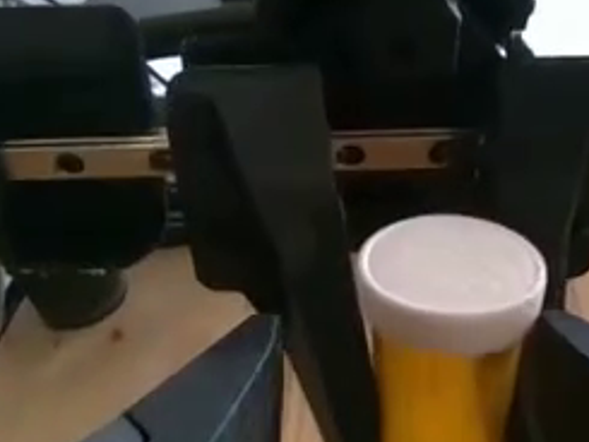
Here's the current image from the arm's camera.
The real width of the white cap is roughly 2.6 cm.
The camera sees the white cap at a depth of 11.0 cm.
